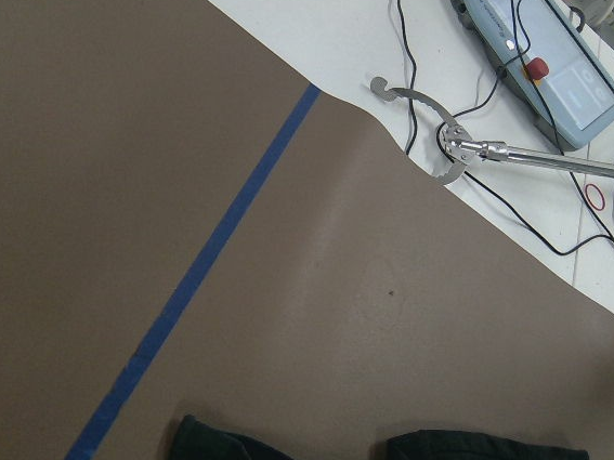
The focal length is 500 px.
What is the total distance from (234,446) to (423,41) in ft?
1.876

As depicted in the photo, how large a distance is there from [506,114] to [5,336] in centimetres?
65.0

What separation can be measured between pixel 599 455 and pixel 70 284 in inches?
15.61

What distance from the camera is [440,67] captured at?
0.658m

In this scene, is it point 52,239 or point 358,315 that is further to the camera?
point 358,315

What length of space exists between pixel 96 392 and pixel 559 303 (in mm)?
367

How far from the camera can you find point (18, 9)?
0.296 m

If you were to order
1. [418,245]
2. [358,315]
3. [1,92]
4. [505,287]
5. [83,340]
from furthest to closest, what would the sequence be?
[505,287] > [418,245] > [358,315] > [1,92] > [83,340]

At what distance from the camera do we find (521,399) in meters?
0.369

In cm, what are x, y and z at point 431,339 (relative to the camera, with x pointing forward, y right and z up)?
(35.1, 8.7, -7.6)

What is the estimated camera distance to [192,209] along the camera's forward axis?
30.1 cm

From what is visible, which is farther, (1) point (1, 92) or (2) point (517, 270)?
(2) point (517, 270)

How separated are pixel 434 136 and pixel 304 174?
0.302m

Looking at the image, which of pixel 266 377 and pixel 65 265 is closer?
pixel 65 265

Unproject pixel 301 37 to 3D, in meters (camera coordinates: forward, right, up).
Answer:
(0.555, -0.006, 0.213)

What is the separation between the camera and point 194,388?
0.870 feet

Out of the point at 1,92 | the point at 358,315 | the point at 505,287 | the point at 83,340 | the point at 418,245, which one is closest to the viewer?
the point at 83,340

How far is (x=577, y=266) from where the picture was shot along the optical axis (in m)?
0.643

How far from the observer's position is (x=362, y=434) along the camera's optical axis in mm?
301

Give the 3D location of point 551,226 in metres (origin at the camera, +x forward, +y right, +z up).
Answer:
(0.647, 0.314, 0.004)

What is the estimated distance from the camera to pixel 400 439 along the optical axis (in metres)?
0.307

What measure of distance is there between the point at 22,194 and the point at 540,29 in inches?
30.24

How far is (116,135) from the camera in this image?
29.6 cm
